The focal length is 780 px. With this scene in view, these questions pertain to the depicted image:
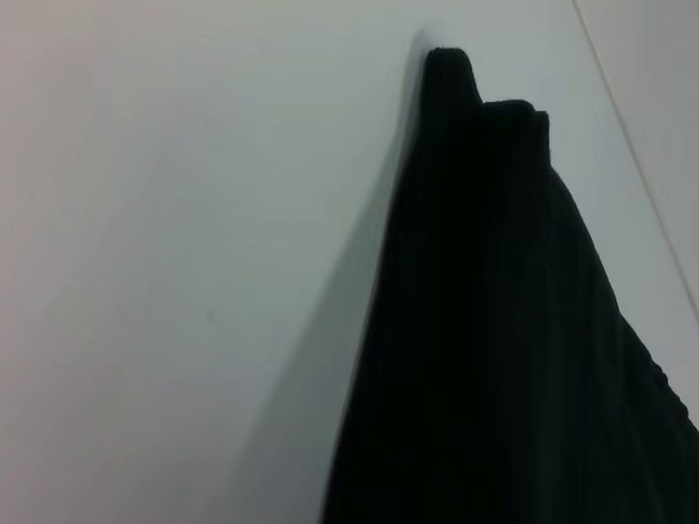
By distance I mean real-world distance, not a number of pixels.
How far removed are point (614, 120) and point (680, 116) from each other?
0.474 feet

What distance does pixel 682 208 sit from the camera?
0.503 metres

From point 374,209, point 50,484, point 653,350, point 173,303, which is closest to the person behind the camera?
point 50,484

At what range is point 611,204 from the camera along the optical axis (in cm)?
38.6

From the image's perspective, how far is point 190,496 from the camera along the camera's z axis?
0.152 m

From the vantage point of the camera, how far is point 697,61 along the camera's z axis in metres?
0.577

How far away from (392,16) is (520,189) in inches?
2.54

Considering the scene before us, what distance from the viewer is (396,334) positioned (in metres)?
0.218

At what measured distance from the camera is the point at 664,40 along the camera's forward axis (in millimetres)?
500

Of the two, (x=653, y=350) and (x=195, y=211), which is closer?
(x=195, y=211)

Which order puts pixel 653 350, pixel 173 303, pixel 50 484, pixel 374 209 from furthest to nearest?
pixel 653 350, pixel 374 209, pixel 173 303, pixel 50 484

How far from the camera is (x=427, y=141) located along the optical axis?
0.242m

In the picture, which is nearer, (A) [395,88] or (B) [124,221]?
(B) [124,221]

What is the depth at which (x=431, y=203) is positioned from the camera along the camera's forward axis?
0.239 m

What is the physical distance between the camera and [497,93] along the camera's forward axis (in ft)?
0.938

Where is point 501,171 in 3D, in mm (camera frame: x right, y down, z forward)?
(47, -28, 245)

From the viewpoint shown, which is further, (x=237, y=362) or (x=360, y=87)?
(x=360, y=87)

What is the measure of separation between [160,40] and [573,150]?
234 millimetres

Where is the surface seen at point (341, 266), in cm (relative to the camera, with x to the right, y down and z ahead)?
(-0.2, 0.1, 19.9)

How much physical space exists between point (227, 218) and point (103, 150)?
0.107 ft

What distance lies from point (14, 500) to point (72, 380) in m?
0.021

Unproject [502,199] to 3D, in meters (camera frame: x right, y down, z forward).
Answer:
(0.047, -0.019, 0.242)

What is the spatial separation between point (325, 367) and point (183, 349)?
0.046 metres
